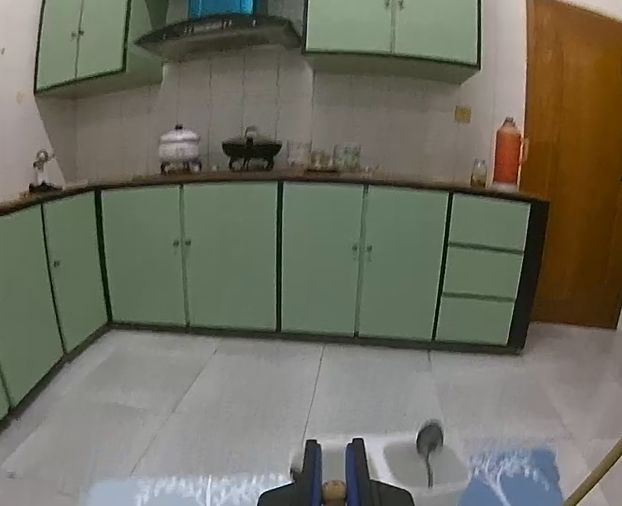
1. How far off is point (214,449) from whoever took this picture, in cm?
around 123.8 cm
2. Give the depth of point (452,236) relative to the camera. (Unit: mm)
around 1828 mm
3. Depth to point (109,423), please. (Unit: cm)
around 133.8 cm
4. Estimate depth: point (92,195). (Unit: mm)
around 1957 mm
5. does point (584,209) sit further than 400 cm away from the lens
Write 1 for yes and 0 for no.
0
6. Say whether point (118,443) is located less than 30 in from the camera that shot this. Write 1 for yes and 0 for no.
0
